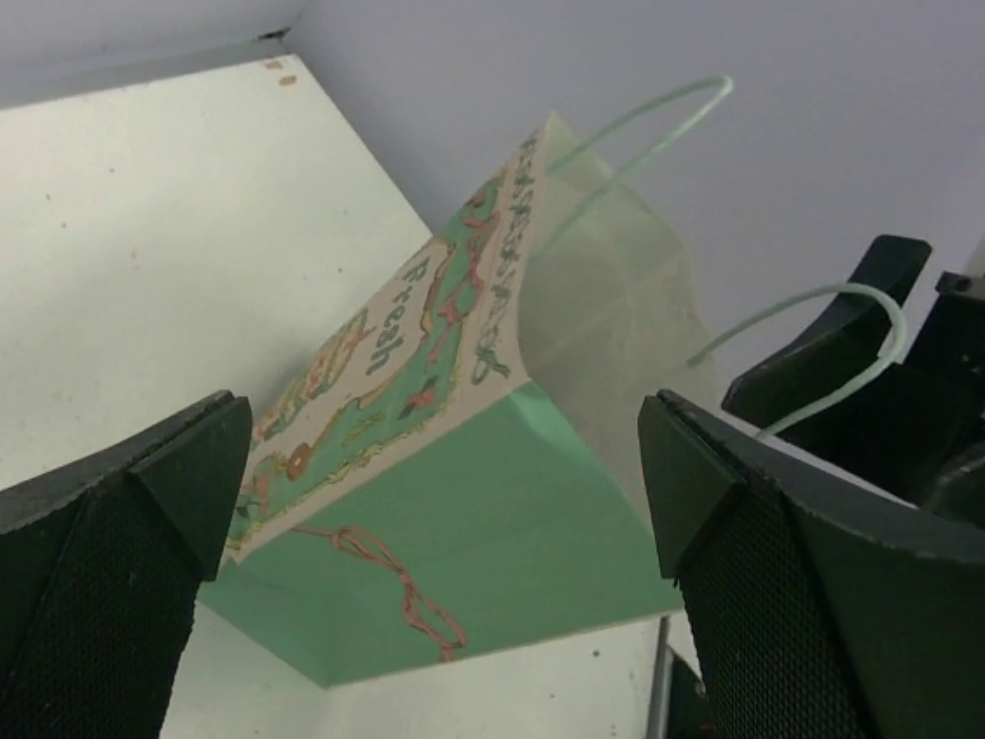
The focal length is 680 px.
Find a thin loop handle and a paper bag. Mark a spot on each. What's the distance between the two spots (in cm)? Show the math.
Thin loop handle: at (818, 407), depth ≈ 28.0 cm
Paper bag: at (440, 502), depth ≈ 27.1 cm
Offset in the image plane ≈ 16.0 cm
Depth offset = 28.0 − 27.1 = 0.9 cm
Total distance = √(offset in the image plane² + depth offset²) = √(16.0² + 0.9²) = 16.0 cm
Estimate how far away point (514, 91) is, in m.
0.701
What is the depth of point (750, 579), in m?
0.095
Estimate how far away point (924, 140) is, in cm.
60.3
